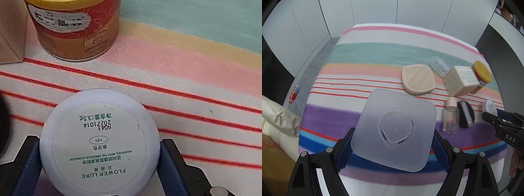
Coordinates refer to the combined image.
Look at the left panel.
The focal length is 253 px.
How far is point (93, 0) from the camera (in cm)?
10.7
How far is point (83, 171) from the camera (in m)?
0.105
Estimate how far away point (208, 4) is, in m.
0.175
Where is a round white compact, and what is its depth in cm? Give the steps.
Location: (99, 145)
Edge pixels: (57, 106), (141, 189)
Apparent span = sqrt((141 - 57)^2 + (189 - 106)^2) = 118 px
Actual span ≈ 5.5 cm
Depth = focal length * actual span / apparent span = 253 * 5.5 / 118 = 11.8 cm
